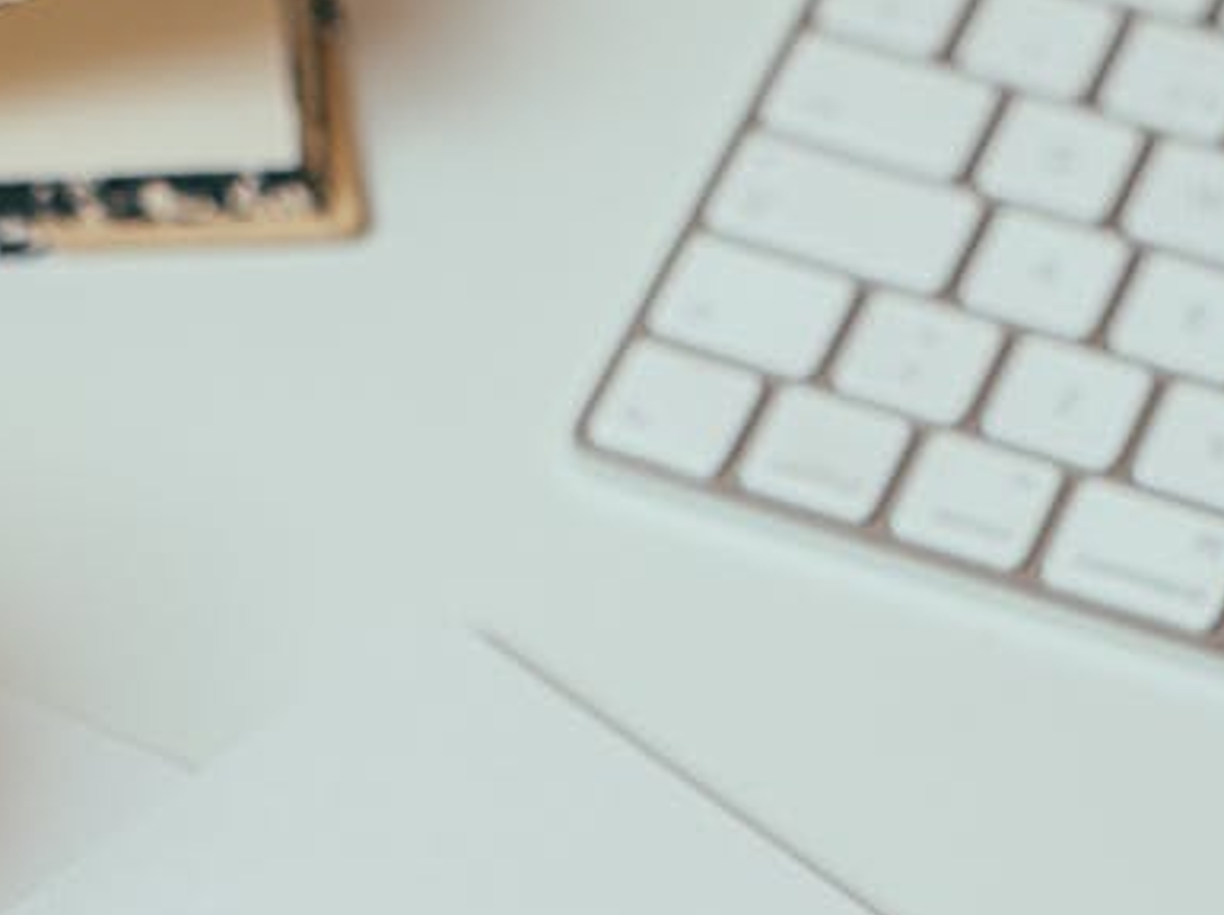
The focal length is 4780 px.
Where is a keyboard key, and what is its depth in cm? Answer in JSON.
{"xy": [844, 214], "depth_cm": 58.8}
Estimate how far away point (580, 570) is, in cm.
56.8
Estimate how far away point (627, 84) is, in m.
0.62
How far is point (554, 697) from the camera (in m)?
0.55
